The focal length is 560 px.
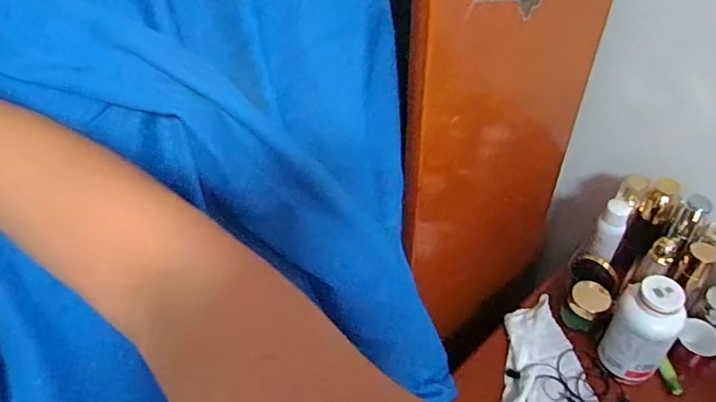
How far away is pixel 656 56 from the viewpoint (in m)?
1.290

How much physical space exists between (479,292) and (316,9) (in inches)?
26.66

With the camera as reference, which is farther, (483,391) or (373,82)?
(483,391)

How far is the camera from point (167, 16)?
505 millimetres

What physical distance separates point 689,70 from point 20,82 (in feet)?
4.131

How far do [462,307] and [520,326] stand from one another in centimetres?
17.8

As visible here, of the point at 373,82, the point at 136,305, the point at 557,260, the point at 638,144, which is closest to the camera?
the point at 136,305

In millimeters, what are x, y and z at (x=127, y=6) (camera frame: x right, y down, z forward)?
(-199, -169, 491)

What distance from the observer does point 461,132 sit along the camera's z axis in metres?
1.043

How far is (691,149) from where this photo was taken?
1126mm

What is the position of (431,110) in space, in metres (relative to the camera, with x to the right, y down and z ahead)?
(0.144, -0.175, 1.079)

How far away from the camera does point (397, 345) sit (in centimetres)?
73.2

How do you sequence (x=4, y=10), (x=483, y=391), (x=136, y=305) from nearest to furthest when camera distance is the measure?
(x=136, y=305) < (x=4, y=10) < (x=483, y=391)

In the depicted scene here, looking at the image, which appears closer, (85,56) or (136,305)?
(136,305)

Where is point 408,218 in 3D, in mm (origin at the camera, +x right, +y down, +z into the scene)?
(64, 22, 700)

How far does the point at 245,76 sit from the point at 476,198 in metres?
0.617

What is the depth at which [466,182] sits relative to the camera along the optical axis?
1046mm

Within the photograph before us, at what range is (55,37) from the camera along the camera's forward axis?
0.451 meters

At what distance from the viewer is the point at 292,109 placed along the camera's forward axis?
55.0 cm

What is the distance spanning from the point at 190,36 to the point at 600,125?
124.4 cm

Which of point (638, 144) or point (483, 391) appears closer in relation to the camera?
point (483, 391)

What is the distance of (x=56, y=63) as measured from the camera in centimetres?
44.9

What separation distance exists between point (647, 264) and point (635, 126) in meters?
0.559
